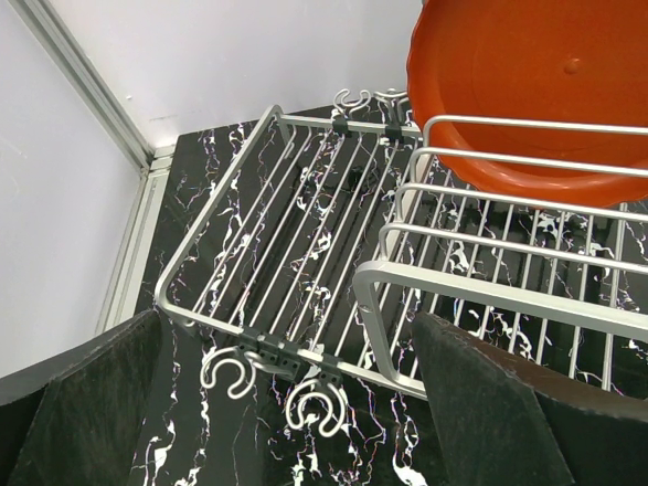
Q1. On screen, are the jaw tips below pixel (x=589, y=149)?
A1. yes

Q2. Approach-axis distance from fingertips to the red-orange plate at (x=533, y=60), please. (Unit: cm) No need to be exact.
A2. 17 cm

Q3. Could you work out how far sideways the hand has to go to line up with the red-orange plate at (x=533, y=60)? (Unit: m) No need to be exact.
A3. 0.14 m right

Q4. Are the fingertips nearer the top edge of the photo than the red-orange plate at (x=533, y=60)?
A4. no

